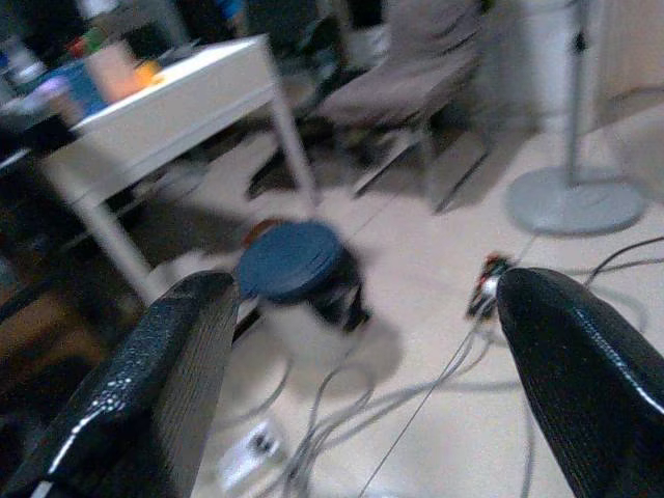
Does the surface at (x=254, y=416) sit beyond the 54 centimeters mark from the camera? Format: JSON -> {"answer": true}
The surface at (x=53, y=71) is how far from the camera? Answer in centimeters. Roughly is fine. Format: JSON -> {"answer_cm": 87}
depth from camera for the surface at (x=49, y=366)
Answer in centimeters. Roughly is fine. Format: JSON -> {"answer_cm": 91}
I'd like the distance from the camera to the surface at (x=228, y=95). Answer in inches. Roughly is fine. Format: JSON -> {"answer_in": 40}
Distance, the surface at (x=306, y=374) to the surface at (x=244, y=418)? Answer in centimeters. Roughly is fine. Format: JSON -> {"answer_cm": 19}
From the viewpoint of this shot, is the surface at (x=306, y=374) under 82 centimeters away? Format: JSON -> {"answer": false}
